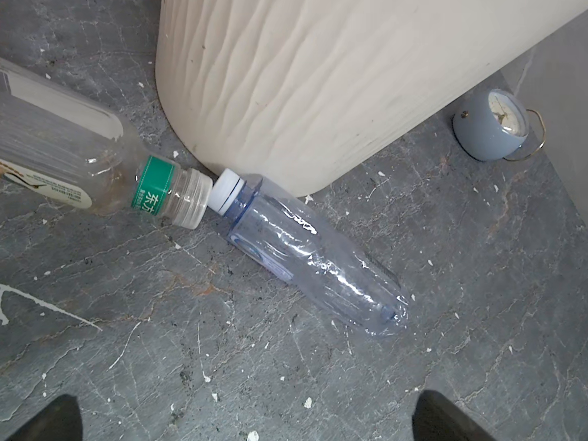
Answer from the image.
| the spot at (454, 202) z distance from camera | 458 millimetres |
| the spot at (40, 345) z distance from camera | 195 millimetres |
| the spot at (294, 397) z distance from camera | 267 millimetres |
| the spot at (443, 260) z distance from camera | 410 millimetres |
| the spot at (36, 349) z distance from camera | 193 millimetres |
| the spot at (126, 396) z distance from camera | 210 millimetres |
| the spot at (182, 351) depth value | 236 millimetres |
| straight-line distance the spot at (182, 351) to the spot at (126, 396) | 44 millimetres |
